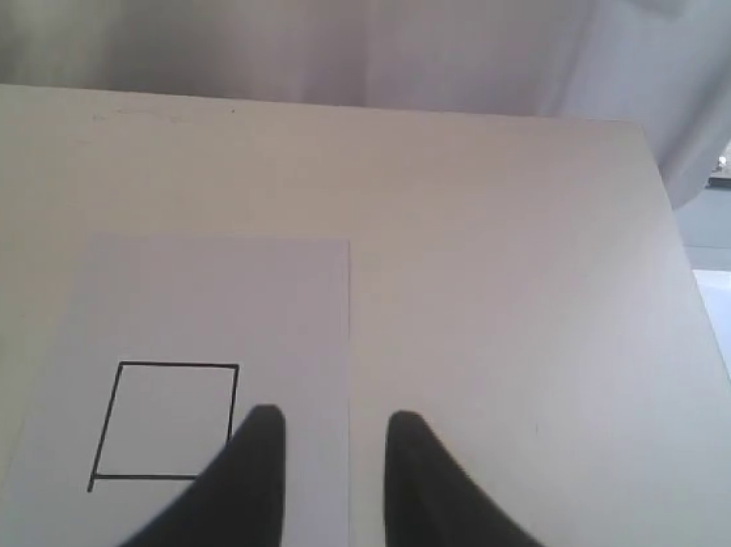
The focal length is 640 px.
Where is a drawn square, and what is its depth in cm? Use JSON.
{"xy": [169, 419], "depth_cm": 44.6}
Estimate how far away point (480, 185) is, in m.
0.596
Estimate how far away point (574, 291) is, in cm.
52.2
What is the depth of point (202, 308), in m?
0.504
